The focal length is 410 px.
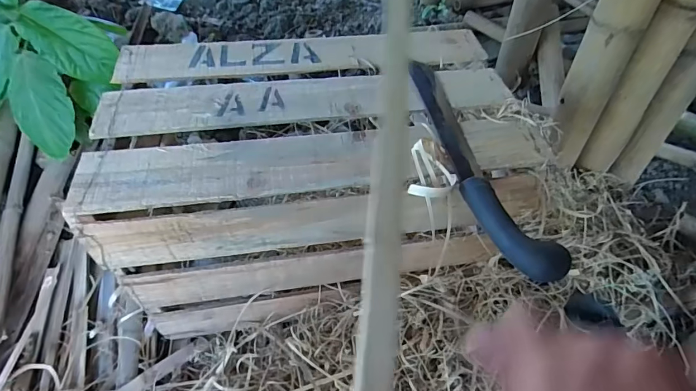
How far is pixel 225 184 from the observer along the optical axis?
0.48 m

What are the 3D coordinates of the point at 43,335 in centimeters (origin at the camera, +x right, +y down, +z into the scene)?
(-53.5, 24.6, 71.7)

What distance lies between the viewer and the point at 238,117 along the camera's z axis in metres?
0.56

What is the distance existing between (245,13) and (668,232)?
4.467 feet

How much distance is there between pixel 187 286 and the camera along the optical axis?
587 mm

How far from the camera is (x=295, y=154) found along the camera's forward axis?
0.52 metres

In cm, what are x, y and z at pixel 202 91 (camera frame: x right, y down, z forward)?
(-20.6, -14.7, 57.8)

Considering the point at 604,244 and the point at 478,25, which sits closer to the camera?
the point at 604,244

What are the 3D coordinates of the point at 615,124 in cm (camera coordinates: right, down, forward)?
(53.2, -14.1, 81.3)

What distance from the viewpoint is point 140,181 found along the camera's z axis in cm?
48.1

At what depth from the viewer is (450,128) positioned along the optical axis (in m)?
0.55

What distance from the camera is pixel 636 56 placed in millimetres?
695

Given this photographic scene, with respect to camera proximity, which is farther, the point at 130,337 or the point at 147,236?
the point at 130,337

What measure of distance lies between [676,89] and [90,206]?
959mm

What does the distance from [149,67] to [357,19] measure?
3.214 feet

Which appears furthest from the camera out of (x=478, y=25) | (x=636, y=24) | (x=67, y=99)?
(x=478, y=25)

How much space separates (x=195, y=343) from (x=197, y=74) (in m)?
0.45

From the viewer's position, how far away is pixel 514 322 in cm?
24.2

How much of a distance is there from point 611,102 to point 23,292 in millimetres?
1167

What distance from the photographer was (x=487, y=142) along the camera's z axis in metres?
0.54

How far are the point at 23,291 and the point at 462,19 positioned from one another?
4.498 ft

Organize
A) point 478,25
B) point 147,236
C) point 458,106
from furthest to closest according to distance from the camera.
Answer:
point 478,25, point 458,106, point 147,236

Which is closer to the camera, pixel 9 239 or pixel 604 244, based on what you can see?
pixel 604 244
